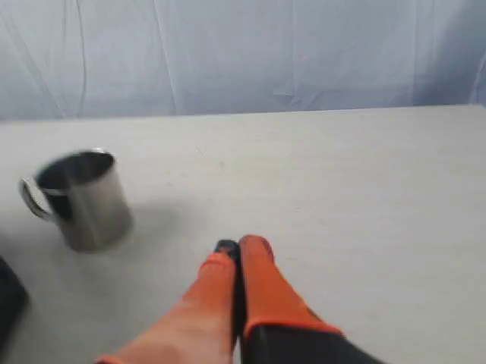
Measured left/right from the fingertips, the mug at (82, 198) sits 159 mm left.
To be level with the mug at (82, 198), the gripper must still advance 249 mm.
